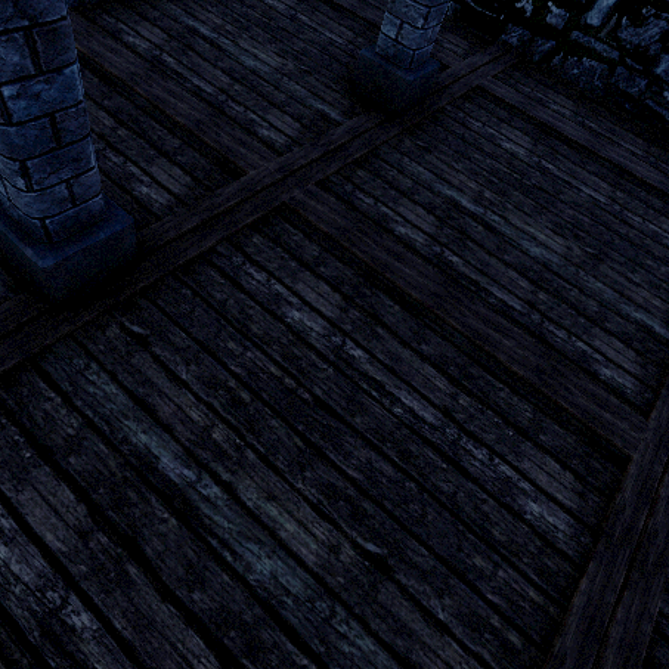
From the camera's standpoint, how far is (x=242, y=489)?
2136 mm

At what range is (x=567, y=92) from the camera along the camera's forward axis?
558cm

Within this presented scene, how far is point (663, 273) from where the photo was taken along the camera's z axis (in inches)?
156

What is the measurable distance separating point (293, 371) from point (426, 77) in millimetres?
3144

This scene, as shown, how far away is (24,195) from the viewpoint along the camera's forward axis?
1.97 metres

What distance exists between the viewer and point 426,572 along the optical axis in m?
2.14

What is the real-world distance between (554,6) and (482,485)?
5.49 m

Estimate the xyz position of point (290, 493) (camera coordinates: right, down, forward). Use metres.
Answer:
(-0.22, 0.75, 2.18)

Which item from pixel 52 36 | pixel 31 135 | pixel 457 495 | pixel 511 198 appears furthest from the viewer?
pixel 511 198

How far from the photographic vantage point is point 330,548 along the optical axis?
2.08 meters

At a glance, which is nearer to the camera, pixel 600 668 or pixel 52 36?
pixel 52 36

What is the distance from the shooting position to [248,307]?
9.05 ft

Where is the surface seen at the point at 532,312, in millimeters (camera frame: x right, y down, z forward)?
(1318, -140, 3329)

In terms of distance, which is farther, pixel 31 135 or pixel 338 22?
pixel 338 22

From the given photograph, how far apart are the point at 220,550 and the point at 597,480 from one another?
6.66 ft

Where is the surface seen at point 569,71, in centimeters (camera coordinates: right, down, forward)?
(262, -296, 573)

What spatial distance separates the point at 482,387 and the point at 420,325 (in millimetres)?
521

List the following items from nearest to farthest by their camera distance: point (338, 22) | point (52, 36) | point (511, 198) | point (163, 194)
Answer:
point (52, 36) < point (163, 194) < point (511, 198) < point (338, 22)

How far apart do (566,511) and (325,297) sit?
1747 mm

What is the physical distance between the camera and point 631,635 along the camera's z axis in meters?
2.18

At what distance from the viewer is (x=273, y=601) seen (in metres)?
1.90

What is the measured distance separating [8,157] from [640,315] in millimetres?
3940

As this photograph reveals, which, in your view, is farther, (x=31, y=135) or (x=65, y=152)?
(x=65, y=152)
